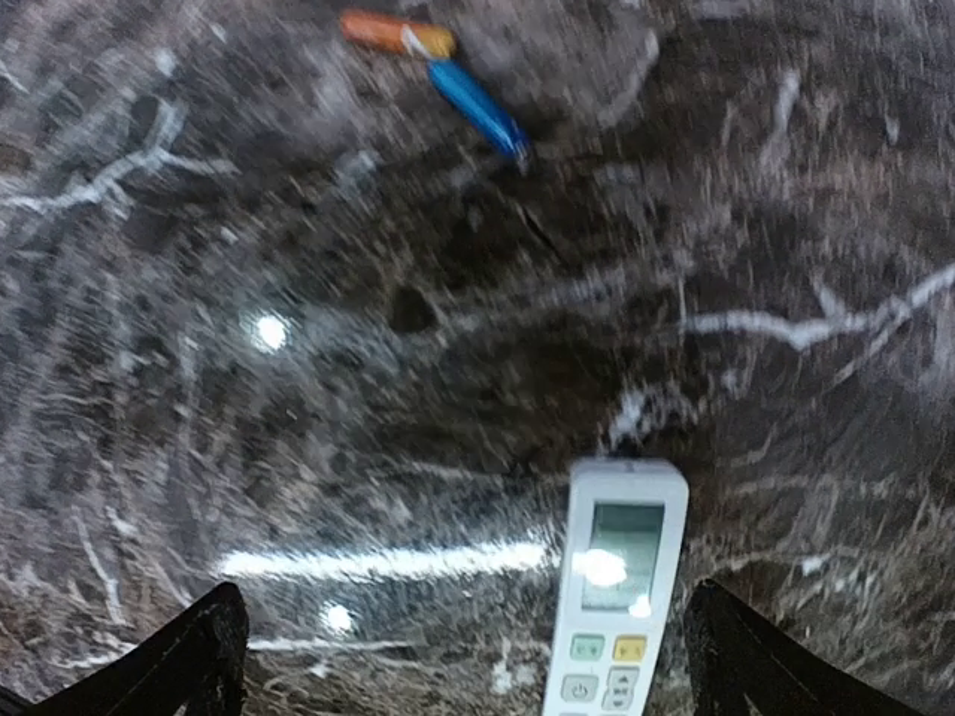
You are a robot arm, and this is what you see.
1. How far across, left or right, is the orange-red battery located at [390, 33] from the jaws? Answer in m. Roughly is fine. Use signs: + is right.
-0.03
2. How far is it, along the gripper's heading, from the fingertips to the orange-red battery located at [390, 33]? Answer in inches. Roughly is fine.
5
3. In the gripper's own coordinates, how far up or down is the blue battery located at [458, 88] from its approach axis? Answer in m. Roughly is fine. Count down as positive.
-0.10
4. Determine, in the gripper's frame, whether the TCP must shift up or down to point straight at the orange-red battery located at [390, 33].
up
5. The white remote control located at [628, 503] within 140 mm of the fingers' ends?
yep
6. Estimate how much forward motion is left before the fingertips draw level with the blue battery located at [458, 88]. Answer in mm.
111
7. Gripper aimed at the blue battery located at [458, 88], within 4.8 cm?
nope
